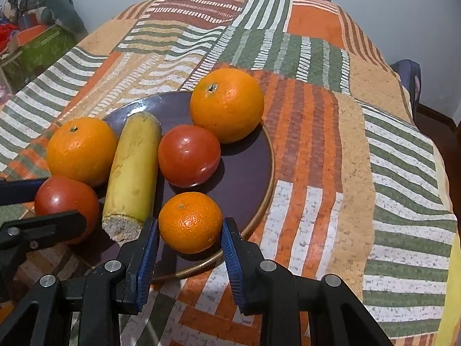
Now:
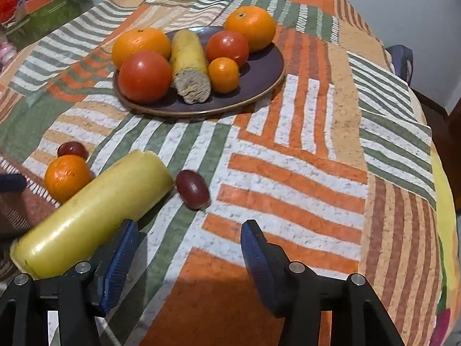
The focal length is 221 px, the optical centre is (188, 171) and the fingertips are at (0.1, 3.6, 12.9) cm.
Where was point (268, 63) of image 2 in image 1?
[250, 169]
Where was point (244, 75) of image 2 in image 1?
[216, 186]
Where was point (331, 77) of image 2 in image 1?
[341, 172]
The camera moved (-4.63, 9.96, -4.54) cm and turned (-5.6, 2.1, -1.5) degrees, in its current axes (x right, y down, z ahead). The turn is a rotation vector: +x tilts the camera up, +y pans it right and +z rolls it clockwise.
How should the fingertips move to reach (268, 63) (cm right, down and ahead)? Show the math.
Same point in image 1: (250, 169)
Lens distortion: too large to triangulate
Depth by eye ≈ 20.5 cm
Right of the camera ≈ 8.6 cm
Down from the camera ≈ -11.5 cm
From the fingertips = (right, down, depth) − fingertips = (8.6, -11.5, 20.5) − (0.1, 3.6, 12.9) = (8.5, -15.1, 7.6) cm
If I closed now, would that point be between the fingertips? no
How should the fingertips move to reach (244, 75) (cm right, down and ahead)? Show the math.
Same point in image 1: (216, 186)
Lens distortion: too large to triangulate
Depth by eye ≈ 21.4 cm
Right of the camera ≈ 6.0 cm
Down from the camera ≈ -10.2 cm
From the fingertips = (right, down, depth) − fingertips = (6.0, -10.2, 21.4) − (0.1, 3.6, 12.9) = (5.9, -13.8, 8.5) cm
If I closed now, would that point be between the fingertips? no
